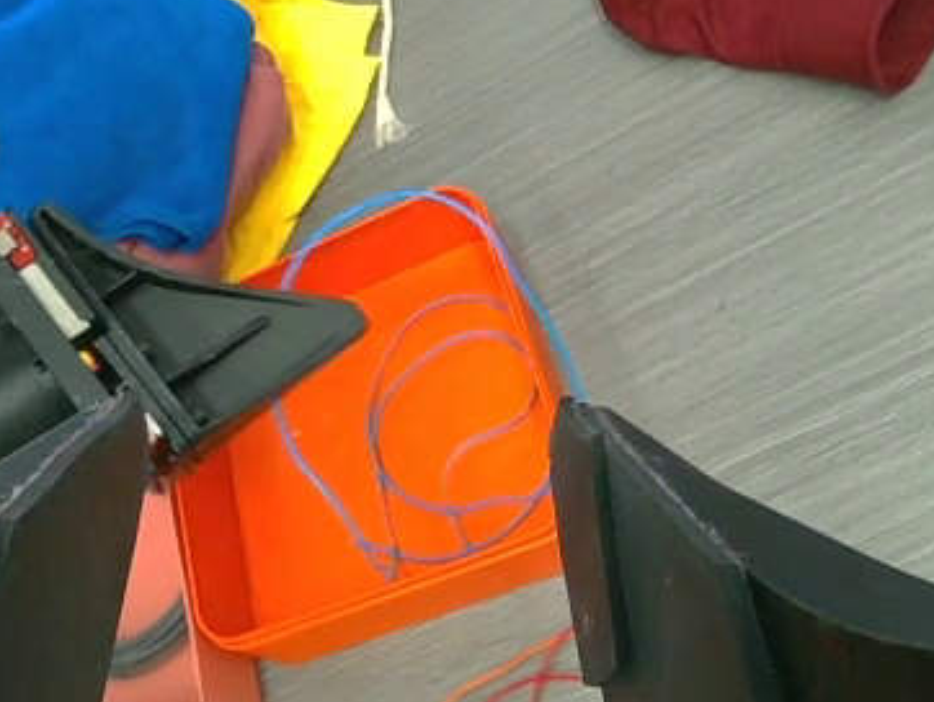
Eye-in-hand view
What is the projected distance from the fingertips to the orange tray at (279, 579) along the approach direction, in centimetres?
The orange tray at (279, 579) is 13.8 centimetres ahead.
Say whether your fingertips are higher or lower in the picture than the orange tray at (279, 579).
The fingertips are higher in the picture.
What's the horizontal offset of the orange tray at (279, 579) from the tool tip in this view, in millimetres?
Maybe 42 millimetres to the left.
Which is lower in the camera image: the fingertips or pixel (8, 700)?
In the camera image, pixel (8, 700) appears lower than the fingertips.
